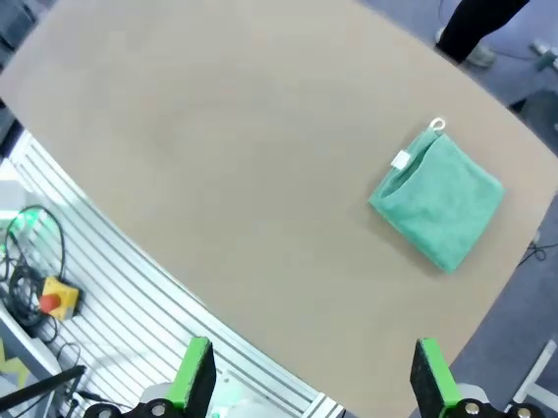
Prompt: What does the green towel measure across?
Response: 0.185 m

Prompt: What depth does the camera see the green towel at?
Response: 0.526 m

